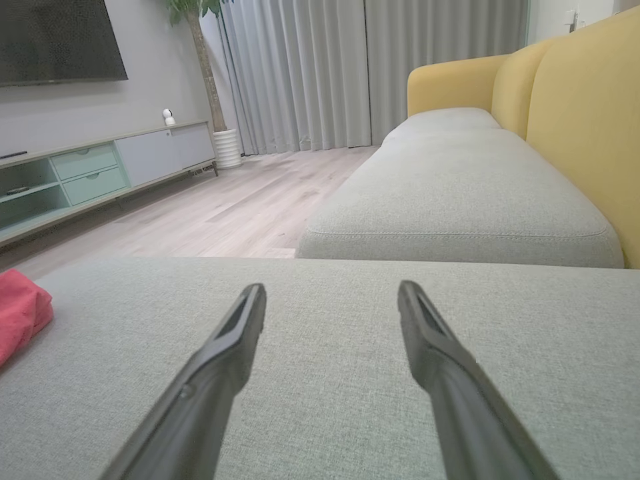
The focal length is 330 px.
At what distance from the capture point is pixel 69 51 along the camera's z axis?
2.237 m

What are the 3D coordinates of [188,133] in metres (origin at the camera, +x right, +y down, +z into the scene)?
(-1.111, -0.894, 2.866)

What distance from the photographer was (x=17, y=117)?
202.3 centimetres

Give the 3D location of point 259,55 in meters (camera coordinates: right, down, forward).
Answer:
(-0.662, -2.028, 3.769)

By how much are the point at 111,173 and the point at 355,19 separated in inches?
105.08

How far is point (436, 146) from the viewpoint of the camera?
1092mm

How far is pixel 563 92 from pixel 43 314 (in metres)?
1.234

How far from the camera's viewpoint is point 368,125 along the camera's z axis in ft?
12.095

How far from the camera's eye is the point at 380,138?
3.692m

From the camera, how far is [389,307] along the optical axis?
297 mm

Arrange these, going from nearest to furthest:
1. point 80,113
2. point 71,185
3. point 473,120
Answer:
1. point 473,120
2. point 71,185
3. point 80,113

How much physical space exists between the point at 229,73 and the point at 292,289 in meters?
4.221

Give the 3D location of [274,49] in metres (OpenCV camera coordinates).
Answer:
(-0.491, -2.052, 3.693)

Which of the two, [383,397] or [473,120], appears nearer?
[383,397]

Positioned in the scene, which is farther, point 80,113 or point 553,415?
point 80,113

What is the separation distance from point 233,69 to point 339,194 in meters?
3.790

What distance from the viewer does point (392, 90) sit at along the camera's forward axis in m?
3.481

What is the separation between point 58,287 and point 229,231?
1269 millimetres

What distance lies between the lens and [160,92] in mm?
3063

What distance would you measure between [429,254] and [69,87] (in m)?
2.814

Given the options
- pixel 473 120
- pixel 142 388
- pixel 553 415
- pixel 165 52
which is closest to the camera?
pixel 553 415

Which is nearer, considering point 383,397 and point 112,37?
point 383,397

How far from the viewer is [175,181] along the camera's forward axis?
3.261 meters
